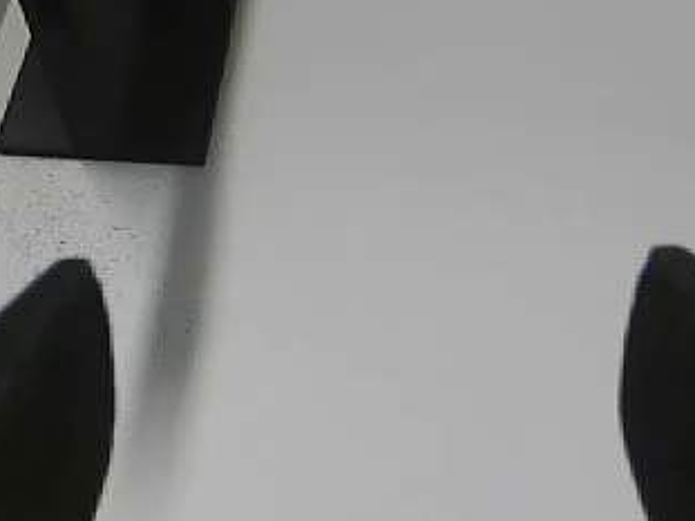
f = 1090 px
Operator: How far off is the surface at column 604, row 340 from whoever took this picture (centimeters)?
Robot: 37.0 cm
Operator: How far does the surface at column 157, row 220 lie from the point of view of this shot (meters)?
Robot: 0.396 m
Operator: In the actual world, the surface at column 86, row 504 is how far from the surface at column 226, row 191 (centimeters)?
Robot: 29.1 cm
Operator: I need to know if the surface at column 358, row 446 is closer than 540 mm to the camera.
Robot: yes
